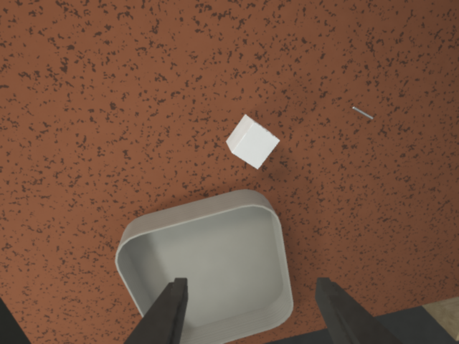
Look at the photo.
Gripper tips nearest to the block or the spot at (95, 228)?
block
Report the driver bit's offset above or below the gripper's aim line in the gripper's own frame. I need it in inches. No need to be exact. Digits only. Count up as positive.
+2
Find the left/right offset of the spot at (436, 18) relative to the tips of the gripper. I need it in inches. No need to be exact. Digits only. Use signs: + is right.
+9
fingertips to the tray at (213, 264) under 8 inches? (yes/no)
no
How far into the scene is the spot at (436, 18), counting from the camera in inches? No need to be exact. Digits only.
12
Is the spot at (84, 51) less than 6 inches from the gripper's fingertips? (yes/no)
no
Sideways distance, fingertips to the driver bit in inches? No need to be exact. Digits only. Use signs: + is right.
+7
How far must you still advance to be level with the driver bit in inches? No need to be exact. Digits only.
10
